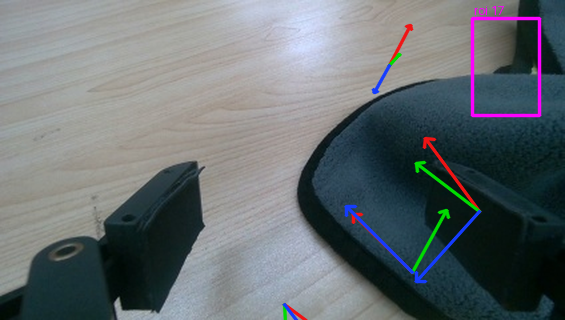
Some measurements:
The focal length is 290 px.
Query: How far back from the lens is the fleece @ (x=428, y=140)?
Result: 12.3 cm
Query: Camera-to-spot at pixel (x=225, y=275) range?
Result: 12.9 cm
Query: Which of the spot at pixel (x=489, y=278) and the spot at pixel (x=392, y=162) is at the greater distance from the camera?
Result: the spot at pixel (x=392, y=162)
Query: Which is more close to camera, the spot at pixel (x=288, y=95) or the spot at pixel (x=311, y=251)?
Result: the spot at pixel (x=311, y=251)
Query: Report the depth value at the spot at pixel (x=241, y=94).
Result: 18.9 cm
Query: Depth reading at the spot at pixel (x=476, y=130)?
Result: 11.6 cm
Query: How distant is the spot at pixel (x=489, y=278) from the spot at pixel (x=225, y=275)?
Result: 9.9 cm
